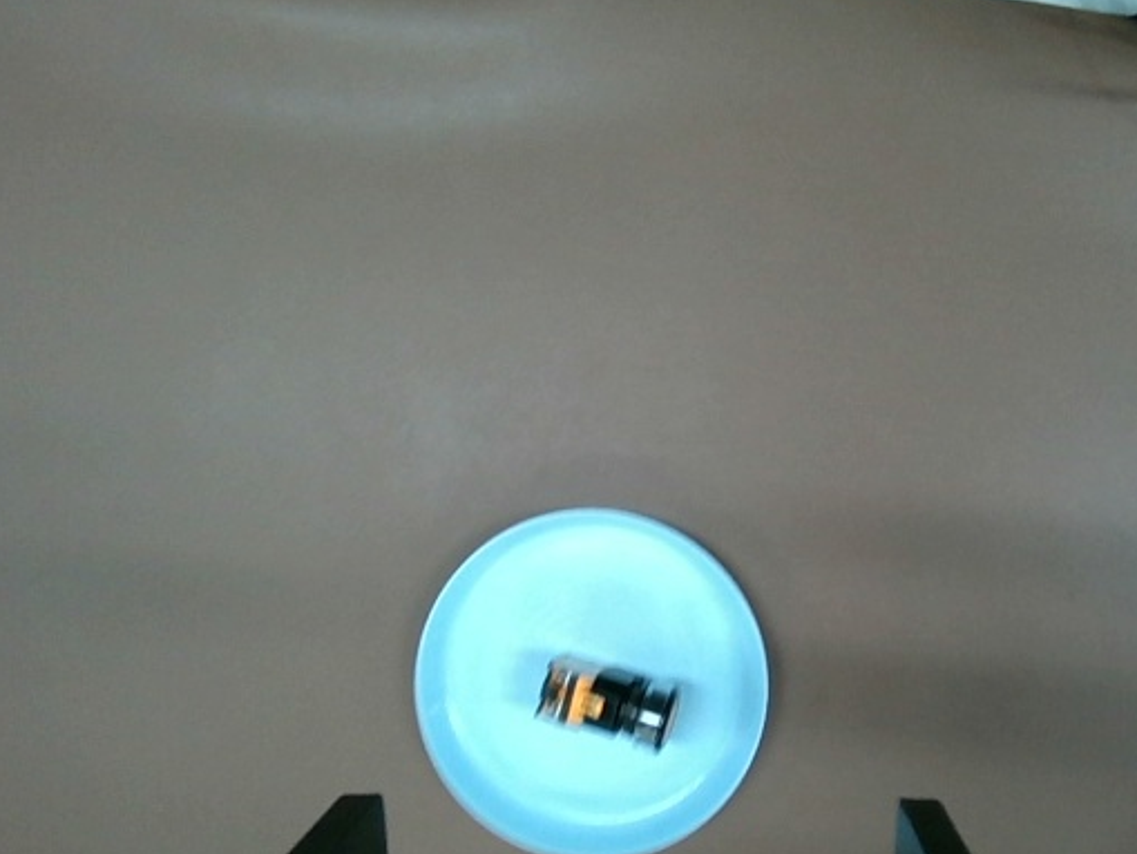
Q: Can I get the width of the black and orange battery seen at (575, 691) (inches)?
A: 1.2
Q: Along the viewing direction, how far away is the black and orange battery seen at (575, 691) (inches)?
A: 17.3
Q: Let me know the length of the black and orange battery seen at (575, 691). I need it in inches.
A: 2.7
